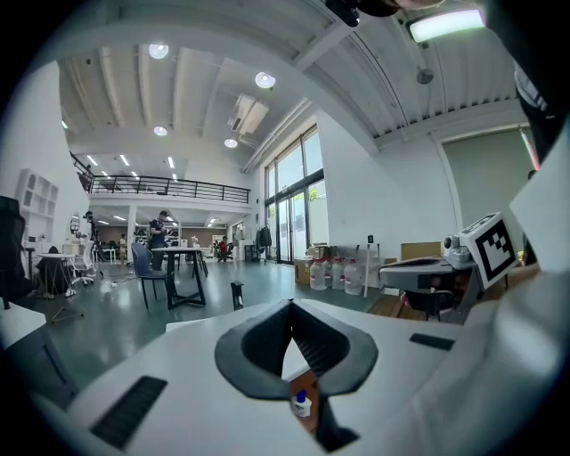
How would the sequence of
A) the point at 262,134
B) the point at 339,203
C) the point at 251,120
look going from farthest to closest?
the point at 262,134 → the point at 251,120 → the point at 339,203

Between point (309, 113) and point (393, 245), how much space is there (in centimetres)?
419.4

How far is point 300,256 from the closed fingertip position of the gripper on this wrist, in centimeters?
406.6

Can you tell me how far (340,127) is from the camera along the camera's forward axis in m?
2.505

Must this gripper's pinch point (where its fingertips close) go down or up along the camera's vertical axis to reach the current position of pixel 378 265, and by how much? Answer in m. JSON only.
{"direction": "down", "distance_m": 0.501}

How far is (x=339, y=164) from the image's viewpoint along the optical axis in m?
2.633

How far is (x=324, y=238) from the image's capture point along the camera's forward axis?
3.391m

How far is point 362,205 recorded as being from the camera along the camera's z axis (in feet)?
7.547

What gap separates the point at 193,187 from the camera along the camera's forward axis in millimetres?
5173

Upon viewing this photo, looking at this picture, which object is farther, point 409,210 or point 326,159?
point 326,159

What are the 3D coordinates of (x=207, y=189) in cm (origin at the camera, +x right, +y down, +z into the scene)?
(-358.3, -189.6, 538.7)

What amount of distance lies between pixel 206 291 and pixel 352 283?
234.1cm

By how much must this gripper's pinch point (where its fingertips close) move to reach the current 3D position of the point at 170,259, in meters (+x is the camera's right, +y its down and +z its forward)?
(-1.395, 0.285, 1.184)

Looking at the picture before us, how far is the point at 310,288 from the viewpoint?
7.393 feet

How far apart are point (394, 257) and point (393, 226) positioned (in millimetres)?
510

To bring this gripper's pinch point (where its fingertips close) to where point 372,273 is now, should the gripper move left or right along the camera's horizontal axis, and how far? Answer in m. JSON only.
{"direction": "right", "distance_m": 1.388}

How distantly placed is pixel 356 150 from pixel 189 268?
215.56 inches

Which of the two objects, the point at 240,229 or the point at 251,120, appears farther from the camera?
the point at 240,229

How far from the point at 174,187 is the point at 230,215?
2.903 metres

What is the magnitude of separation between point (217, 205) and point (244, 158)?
9.326 feet

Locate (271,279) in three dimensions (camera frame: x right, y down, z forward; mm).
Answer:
(-353, 1085, 2930)

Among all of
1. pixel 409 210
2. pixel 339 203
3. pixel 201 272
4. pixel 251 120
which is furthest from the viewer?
pixel 251 120

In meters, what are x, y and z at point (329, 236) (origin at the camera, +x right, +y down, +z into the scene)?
(0.951, 0.114, 2.885)

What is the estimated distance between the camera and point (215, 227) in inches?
256.11

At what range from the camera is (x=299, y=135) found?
402.2cm

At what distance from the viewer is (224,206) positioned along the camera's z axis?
568.7cm
